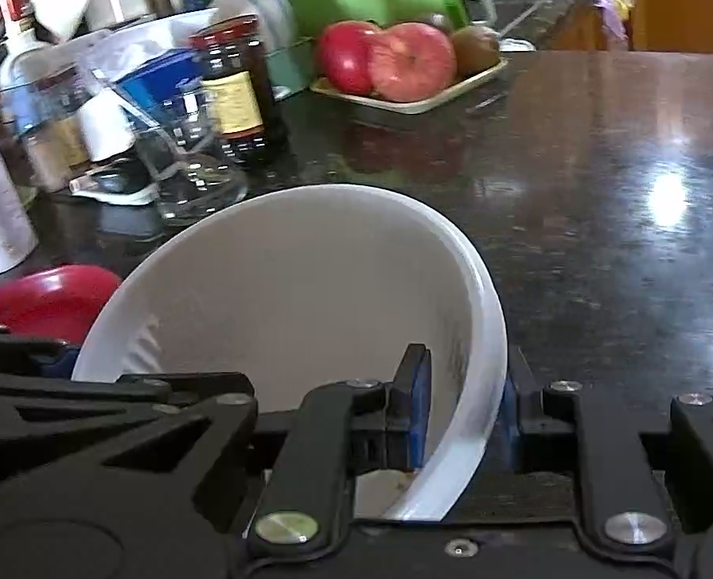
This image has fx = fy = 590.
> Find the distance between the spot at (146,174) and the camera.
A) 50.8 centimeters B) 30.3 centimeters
A) 50.8 centimeters
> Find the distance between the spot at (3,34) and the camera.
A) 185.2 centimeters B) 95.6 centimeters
B) 95.6 centimeters
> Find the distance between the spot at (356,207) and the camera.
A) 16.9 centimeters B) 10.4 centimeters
A) 16.9 centimeters
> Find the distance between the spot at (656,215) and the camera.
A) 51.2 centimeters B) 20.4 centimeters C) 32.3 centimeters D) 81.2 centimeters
C) 32.3 centimeters
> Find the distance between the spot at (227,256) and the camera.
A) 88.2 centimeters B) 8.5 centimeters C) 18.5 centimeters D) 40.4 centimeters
C) 18.5 centimeters
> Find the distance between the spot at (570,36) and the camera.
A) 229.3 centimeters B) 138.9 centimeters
B) 138.9 centimeters
